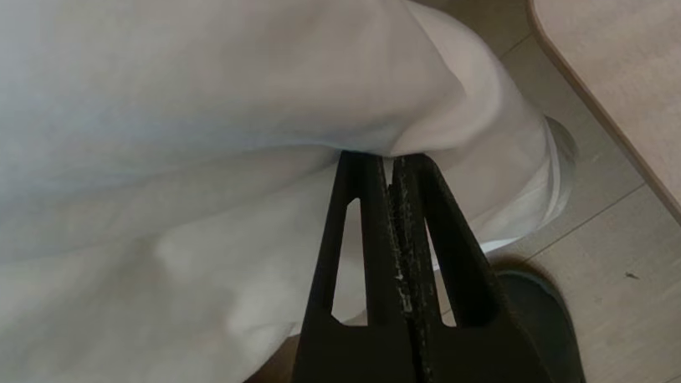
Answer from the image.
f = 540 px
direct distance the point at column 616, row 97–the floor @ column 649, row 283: 59.3 centimeters.
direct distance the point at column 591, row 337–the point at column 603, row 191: 18.4 centimeters.
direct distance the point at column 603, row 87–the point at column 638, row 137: 1.5 centimeters.
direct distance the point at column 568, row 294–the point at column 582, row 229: 8.4 centimeters.
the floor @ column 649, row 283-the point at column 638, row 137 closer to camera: The point at column 638, row 137.
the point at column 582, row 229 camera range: 63.0 centimeters.
